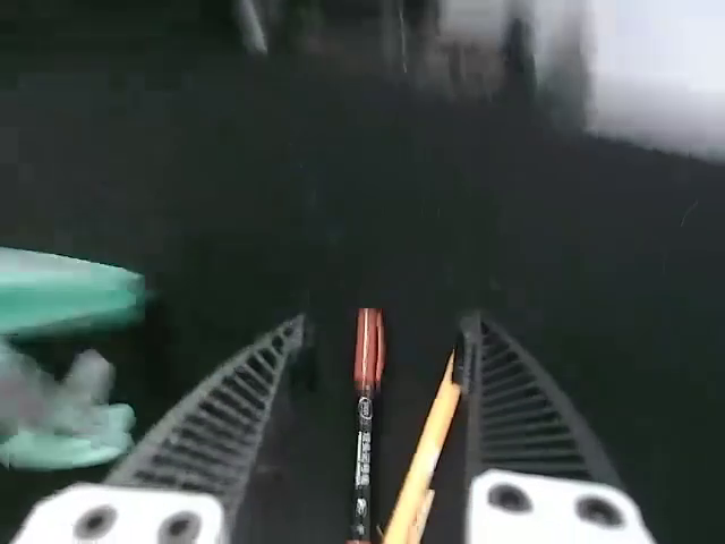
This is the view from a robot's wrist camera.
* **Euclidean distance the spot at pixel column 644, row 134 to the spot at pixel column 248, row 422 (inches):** 15.6
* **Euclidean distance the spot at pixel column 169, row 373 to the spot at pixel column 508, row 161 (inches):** 10.1
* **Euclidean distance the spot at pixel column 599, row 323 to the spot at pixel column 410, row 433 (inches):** 5.3
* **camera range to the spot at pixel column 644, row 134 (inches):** 15.3
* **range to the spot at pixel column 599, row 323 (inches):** 12.2
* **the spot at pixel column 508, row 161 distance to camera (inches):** 14.2
